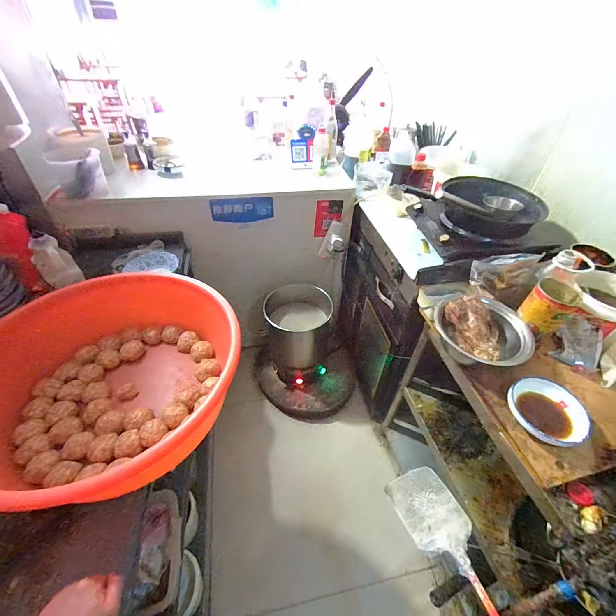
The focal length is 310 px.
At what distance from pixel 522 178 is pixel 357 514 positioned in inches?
60.87

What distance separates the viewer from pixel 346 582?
4.004 ft

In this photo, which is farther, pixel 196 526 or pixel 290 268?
pixel 290 268

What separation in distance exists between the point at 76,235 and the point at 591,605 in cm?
163.4

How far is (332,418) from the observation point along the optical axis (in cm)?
161.5

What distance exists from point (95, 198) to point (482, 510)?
1.69m

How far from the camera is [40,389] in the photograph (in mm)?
802

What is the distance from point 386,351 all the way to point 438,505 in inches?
27.80

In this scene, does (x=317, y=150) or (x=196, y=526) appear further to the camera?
(x=317, y=150)

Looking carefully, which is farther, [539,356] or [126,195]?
[126,195]

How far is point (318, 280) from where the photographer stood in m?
1.62

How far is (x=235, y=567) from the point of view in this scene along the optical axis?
1269 mm

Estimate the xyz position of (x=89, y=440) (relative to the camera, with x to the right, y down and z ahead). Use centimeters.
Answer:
(-50.7, 30.7, 72.1)

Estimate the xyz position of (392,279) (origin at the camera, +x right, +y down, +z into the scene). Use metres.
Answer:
(0.311, -0.107, 1.151)

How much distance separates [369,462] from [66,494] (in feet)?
4.14

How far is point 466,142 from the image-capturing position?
60.24 inches

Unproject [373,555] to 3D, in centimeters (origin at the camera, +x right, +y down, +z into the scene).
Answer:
(26.4, 99.6, 125.1)

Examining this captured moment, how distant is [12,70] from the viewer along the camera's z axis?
125.7 centimetres

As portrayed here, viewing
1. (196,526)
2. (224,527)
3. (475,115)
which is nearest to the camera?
(196,526)

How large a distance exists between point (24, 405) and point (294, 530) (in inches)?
44.44

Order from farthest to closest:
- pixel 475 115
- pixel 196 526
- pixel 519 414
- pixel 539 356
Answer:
pixel 475 115
pixel 196 526
pixel 539 356
pixel 519 414

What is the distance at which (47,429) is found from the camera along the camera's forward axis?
73.8cm

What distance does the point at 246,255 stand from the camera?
4.878 ft
